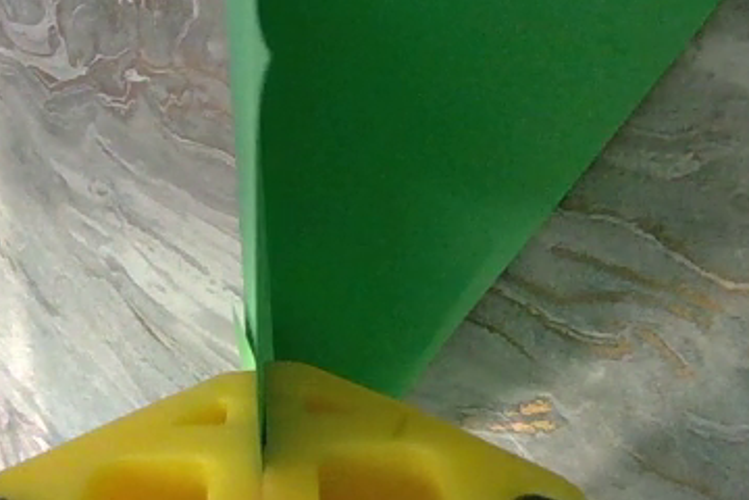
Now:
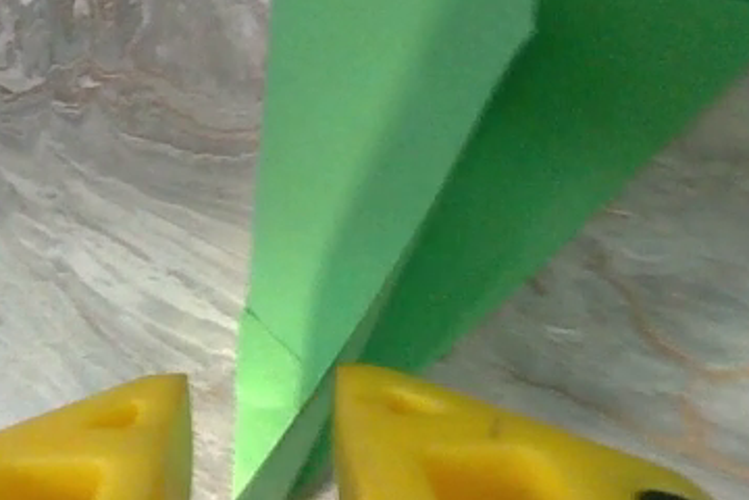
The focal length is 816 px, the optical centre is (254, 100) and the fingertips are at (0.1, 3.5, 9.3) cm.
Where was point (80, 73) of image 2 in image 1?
[126, 66]
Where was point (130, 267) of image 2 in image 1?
[184, 276]
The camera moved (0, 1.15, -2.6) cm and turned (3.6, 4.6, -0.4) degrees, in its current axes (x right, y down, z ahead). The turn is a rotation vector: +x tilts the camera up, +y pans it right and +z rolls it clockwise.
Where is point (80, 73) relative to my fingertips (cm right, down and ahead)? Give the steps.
Same point in image 1: (126, 66)
Lens distortion: small
With the camera's turn undone = (126, 66) rotated by (-3.6, -4.6, 0.4) degrees = (58, 116)
Shift in y = 116 - 73 = 43 px
Pixels from centre = 116 - 100 = 16 px
Depth = (focal length * move down - pixels from centre * move ahead) / shift = (816 * 1.15 - 16 * (-2.6)) / 43 = (938.4 - (-41.6)) / 43 = 980 / 43 = 22.8 cm
Right of the camera = (x - centre x) * depth / focal length = (80 - 254) * 22.8 / 816 = -4.9 cm
Down from the camera = (y - centre y) * depth / focal length = (73 - 100) * 22.8 / 816 = -0.8 cm
From the fingertips = (right, down, depth) - fingertips = (-4.9, -0.8, 22.8) - (0.1, 3.5, 9.3) = (-5.0, -4.3, 13.5) cm
Between the fingers? no
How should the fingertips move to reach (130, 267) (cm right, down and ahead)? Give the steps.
Same point in image 1: (184, 276)
Lens distortion: small
With the camera's turn undone = (184, 276) rotated by (-3.6, -4.6, 0.4) degrees = (114, 332)
Shift in y = 332 - 267 = 65 px
Pixels from centre = 332 - 100 = 232 px
Depth = (focal length * move down - pixels from centre * move ahead) / shift = (816 * 1.15 - 232 * (-2.6)) / 65 = (938.4 - (-603.2)) / 65 = 1541.6 / 65 = 23.7 cm
Right of the camera = (x - centre x) * depth / focal length = (130 - 254) * 23.7 / 816 = -3.6 cm
Down from the camera = (y - centre y) * depth / focal length = (267 - 100) * 23.7 / 816 = 4.9 cm
From the fingertips = (right, down, depth) - fingertips = (-3.6, 4.9, 23.7) - (0.1, 3.5, 9.3) = (-3.7, 1.4, 14.4) cm
Between the fingers? no
